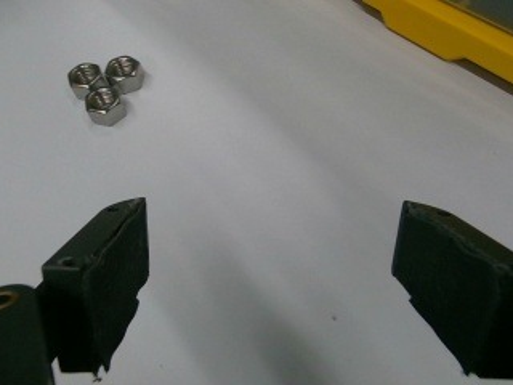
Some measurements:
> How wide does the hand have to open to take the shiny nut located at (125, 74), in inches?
Just about 1in.
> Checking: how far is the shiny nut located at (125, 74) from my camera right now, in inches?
About 9in.
